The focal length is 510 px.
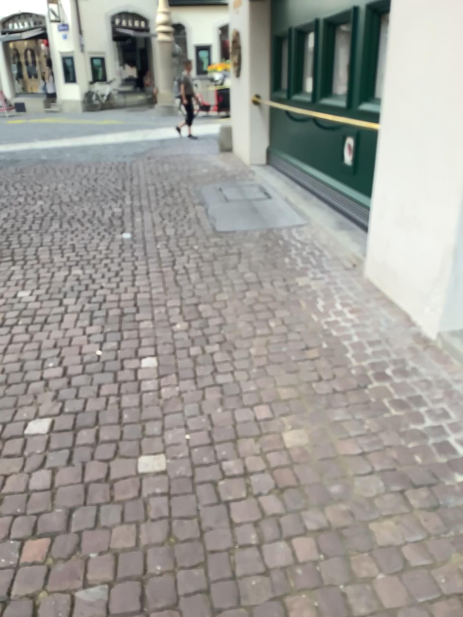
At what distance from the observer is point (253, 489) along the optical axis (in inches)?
76.8

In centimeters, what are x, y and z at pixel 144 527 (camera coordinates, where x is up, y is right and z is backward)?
(-81, -31, -182)

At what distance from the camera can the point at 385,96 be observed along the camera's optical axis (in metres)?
3.17

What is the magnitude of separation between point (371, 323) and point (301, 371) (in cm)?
67

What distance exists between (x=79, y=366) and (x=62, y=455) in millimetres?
709

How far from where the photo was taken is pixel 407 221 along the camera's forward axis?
302 centimetres

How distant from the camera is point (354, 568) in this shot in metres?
1.63

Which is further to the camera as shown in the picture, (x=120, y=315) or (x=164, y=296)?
(x=164, y=296)

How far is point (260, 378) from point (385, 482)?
2.81 feet

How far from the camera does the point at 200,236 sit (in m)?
4.68

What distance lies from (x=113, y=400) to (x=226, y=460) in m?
0.71

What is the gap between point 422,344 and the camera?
2811mm

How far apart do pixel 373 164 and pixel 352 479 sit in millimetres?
2853

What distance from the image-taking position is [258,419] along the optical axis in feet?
7.62

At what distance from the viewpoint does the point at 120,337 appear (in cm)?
306

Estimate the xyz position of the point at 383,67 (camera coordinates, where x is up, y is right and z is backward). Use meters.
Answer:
(1.47, 0.96, -3.19)

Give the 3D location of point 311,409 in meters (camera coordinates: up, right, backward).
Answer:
(-0.50, 0.37, -2.36)

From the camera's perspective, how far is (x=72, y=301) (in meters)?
3.56

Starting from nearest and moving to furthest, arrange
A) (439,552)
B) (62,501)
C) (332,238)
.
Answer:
(439,552), (62,501), (332,238)

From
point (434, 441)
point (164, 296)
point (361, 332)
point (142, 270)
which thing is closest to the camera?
point (434, 441)

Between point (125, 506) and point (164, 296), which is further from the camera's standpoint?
point (164, 296)

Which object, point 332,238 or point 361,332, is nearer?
point 361,332

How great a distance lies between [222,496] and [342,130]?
12.6ft
